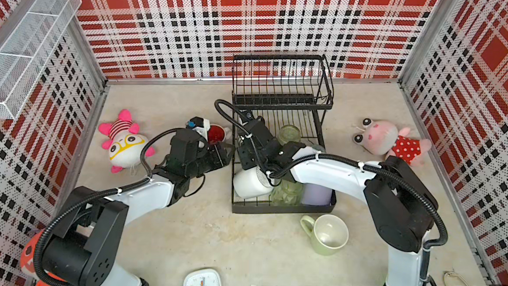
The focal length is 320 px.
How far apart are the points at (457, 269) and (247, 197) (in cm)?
56.4
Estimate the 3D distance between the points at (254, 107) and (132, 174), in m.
0.445
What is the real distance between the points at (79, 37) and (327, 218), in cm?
96.4
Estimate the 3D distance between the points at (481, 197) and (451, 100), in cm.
29.8
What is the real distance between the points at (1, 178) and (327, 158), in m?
0.753
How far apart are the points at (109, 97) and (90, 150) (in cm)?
24.5
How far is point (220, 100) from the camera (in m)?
0.764
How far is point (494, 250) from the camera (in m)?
0.846
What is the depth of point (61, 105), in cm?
101.8
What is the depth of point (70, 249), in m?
0.456
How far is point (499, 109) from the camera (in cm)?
82.2
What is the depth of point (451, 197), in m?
0.982
